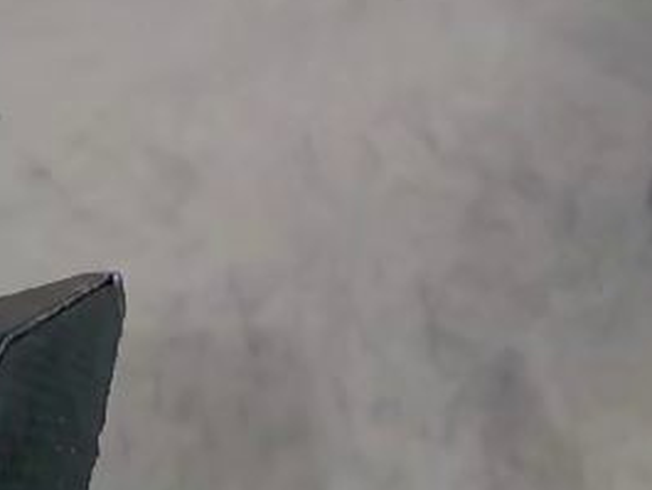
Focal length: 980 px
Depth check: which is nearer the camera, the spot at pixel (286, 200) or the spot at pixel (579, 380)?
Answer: spot at pixel (579, 380)
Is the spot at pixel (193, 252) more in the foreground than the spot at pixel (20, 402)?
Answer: No
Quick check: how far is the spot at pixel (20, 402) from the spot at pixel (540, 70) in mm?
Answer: 207
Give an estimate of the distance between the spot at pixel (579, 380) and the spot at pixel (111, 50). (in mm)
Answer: 185
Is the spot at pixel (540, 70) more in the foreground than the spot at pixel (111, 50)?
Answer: Yes
